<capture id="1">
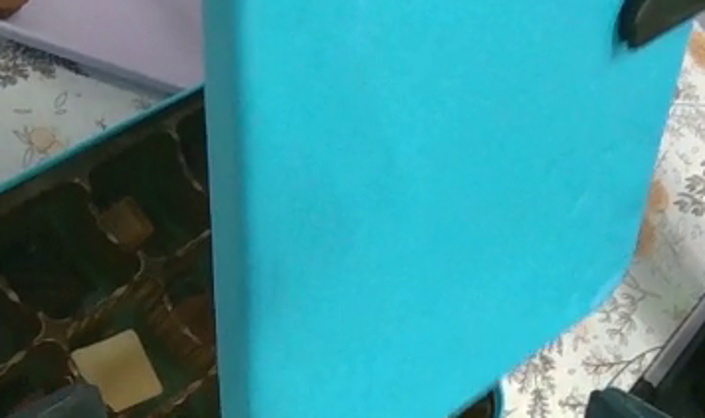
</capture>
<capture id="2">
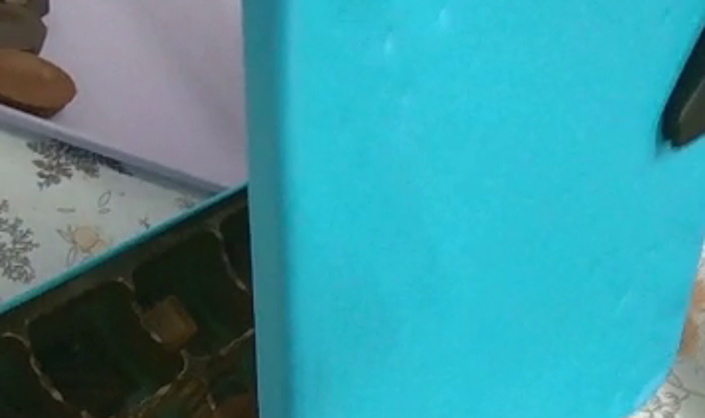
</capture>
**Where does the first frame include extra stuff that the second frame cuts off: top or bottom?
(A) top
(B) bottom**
(B) bottom

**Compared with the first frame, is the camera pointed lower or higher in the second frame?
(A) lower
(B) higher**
(B) higher

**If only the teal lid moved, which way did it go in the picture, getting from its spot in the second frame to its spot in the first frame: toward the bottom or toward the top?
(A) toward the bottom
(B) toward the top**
(B) toward the top

